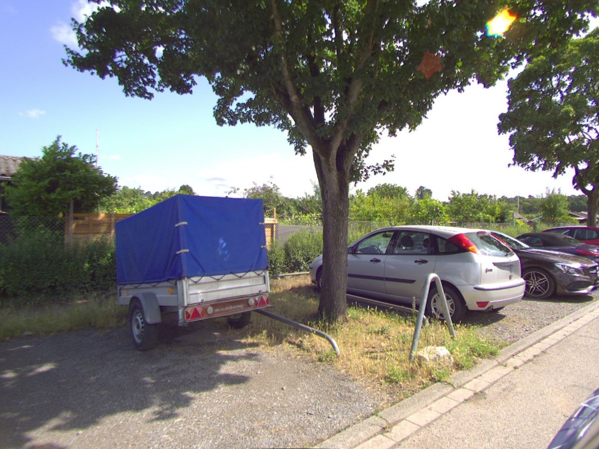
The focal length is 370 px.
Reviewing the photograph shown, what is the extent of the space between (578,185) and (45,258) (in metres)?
20.8

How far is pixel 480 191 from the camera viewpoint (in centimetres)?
3317

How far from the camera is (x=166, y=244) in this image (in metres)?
4.13

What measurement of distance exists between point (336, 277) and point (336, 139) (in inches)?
136

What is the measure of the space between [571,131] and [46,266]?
60.7ft

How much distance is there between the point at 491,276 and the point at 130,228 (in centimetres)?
510

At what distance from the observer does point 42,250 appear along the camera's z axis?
7.05 meters

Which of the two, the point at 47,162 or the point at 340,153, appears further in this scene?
the point at 47,162

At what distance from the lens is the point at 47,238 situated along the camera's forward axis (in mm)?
7302

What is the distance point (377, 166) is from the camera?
18.7ft

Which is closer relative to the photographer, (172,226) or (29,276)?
(172,226)

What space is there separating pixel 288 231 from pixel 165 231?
26.4 feet

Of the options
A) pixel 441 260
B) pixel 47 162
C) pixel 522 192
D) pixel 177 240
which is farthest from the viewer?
pixel 522 192

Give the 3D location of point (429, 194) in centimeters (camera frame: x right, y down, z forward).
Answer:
(948, -207, 2711)

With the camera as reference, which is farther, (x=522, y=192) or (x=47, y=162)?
(x=522, y=192)

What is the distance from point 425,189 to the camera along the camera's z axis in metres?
25.9

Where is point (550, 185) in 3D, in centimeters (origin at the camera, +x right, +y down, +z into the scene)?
(2707, -401, 4048)

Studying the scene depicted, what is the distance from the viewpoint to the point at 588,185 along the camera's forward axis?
1560 centimetres

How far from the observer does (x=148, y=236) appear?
453 cm

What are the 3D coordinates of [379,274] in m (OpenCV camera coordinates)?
(1.42, 0.86, 6.64)

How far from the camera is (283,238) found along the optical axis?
39.4ft

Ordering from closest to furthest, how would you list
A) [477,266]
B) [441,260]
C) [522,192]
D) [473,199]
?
[477,266] → [441,260] → [473,199] → [522,192]

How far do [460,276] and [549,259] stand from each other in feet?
11.9
